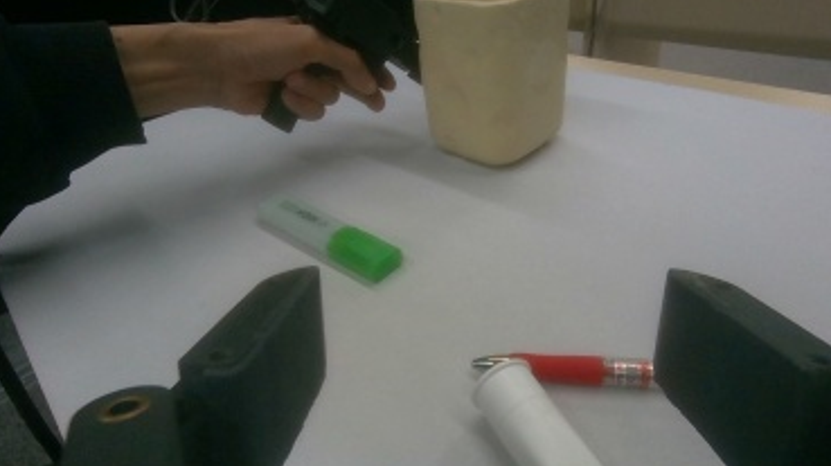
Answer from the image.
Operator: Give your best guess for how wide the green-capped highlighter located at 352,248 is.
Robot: 25mm
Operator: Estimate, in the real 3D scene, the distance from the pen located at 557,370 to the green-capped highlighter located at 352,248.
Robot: 134mm
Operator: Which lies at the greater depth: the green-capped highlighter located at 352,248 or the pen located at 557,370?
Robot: The green-capped highlighter
